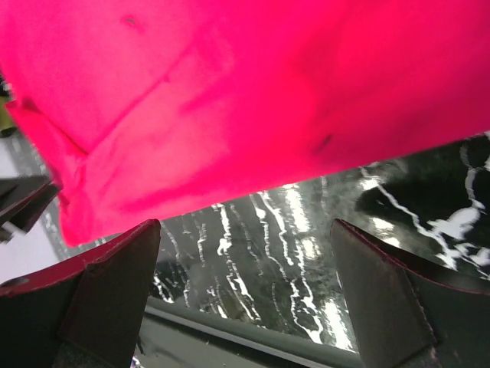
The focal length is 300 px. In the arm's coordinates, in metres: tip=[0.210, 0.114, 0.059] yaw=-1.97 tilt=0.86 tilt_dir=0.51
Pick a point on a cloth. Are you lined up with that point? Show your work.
Cloth: pixel (164, 109)
Going straight down, the gripper lands at: (296, 198)
Gap right in the image: about -0.114 m
Gap up in the image: about 0.043 m
Image right, in the arm's axes = (cos(yaw), sin(yaw)) = (cos(-1.97), sin(-1.97)) = (-0.389, -0.921)
Image up, in the arm's axes = (-sin(yaw), cos(yaw)) = (0.921, -0.389)
Move = gap right * image right + gap up * image up = -0.114 * (-0.389, -0.921) + 0.043 * (0.921, -0.389) = (0.084, 0.088) m
Goal = tip + move = (0.210, 0.114) + (0.084, 0.088) = (0.294, 0.202) m
Distance to move = sqrt(0.084^2 + 0.088^2) = 0.122 m
Lined up (within 0.02 m)? 0.122 >= 0.02, so no
